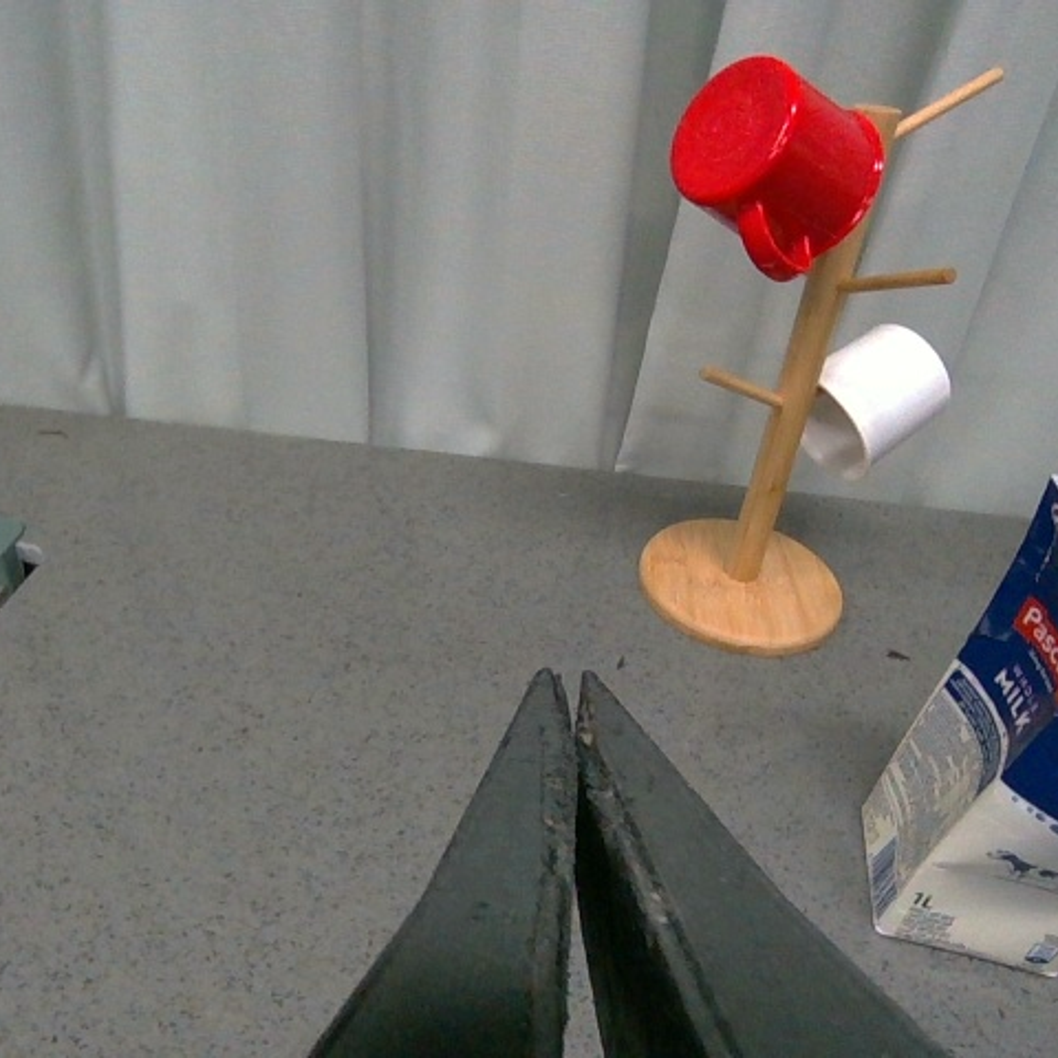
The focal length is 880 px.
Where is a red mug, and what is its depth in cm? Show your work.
Location: (785, 164)
Opposite edges: (703, 87), (850, 230)
Size in pixels = sqrt((850 - 703)**2 + (230 - 87)**2) = 205 px
Physical size ~ 9.2 cm
Depth = focal length * physical size / size in pixels = 880 * 9.2 / 205 = 39.5 cm
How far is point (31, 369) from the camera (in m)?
0.699
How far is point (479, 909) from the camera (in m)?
0.065
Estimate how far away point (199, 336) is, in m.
0.670
